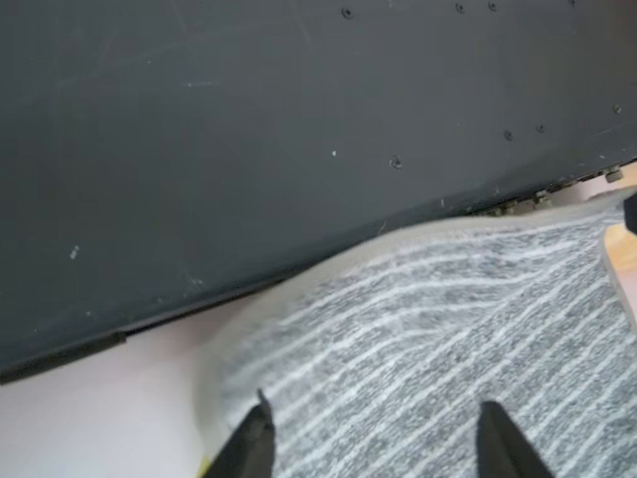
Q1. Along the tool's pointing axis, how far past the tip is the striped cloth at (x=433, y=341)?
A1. 0.066 m

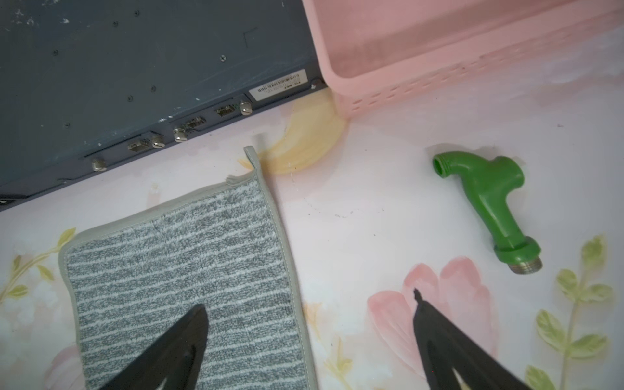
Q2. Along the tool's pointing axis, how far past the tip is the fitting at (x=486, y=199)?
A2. 0.093 m

